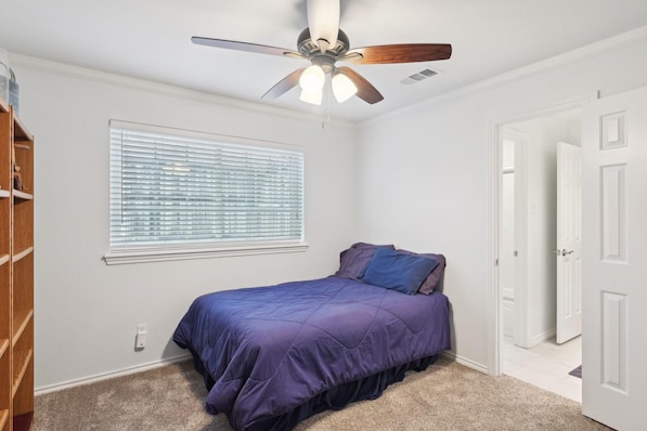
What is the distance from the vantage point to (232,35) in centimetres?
212

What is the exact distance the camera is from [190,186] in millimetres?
3125

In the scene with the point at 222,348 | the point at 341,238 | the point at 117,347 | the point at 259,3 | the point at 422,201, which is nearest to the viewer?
the point at 259,3

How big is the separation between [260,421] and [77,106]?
2.56 meters

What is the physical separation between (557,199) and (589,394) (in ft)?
6.12

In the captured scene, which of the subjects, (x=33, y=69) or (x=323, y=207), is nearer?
(x=33, y=69)

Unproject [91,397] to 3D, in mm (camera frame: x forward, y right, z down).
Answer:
(2466, -1612, 1270)

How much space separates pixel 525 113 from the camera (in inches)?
100

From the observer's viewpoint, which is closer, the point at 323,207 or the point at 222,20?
the point at 222,20

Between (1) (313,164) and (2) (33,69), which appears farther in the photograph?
(1) (313,164)

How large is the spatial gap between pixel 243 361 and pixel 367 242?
7.55 feet

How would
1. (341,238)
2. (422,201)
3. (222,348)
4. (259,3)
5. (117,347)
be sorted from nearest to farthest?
(259,3) < (222,348) < (117,347) < (422,201) < (341,238)

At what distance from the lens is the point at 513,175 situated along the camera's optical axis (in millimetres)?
3604

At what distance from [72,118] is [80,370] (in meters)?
1.89

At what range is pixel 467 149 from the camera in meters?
2.94

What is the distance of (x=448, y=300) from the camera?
3.05m

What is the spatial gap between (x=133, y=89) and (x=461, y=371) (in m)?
3.53

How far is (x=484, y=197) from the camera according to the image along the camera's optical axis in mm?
2792

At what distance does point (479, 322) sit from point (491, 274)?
43 centimetres

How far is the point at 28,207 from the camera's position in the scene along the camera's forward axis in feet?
6.95

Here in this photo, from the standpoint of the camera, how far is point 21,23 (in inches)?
79.4

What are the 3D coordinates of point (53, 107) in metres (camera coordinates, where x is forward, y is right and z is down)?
(2.56, -1.96, -0.78)

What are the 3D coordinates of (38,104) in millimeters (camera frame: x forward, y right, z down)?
(2506, -2025, -791)
